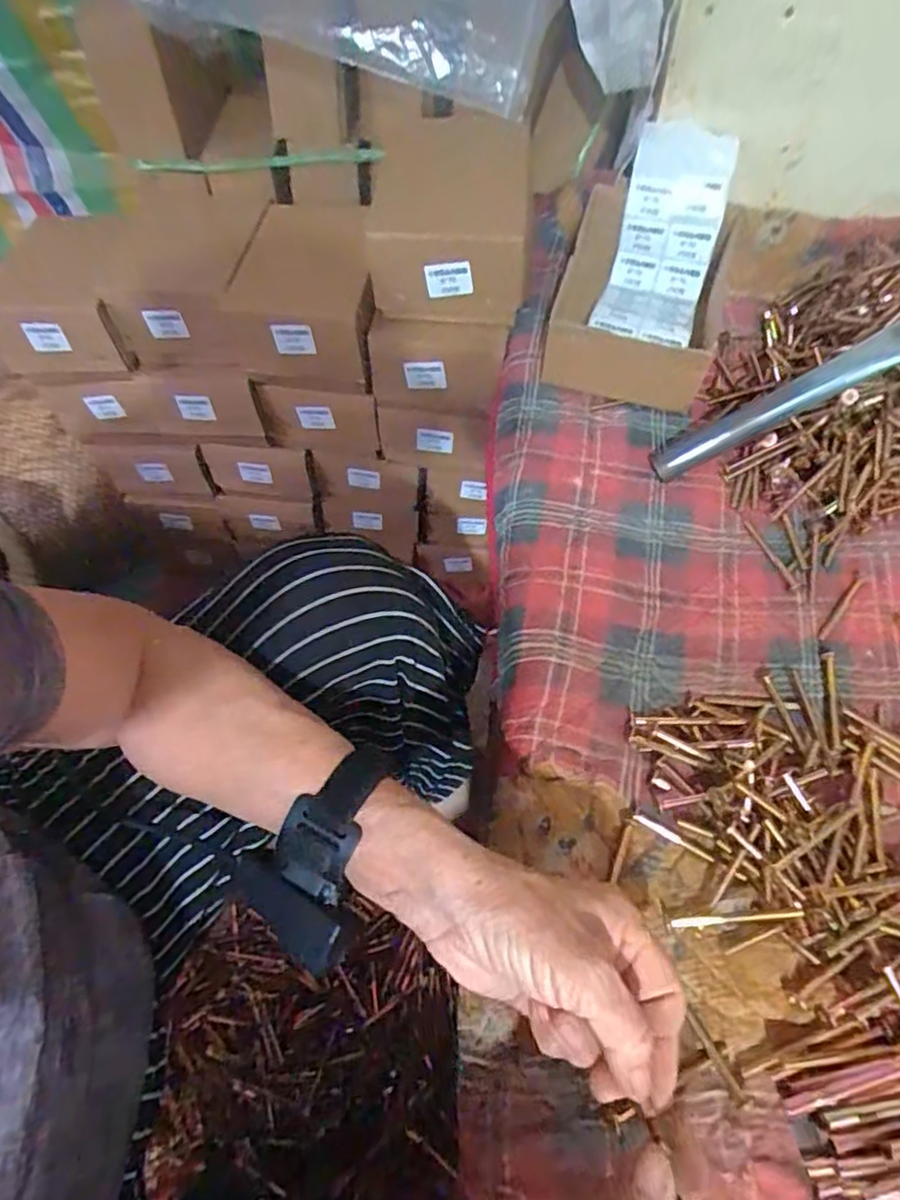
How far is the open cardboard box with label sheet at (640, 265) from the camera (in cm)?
56.8
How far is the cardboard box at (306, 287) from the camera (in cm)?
65.0
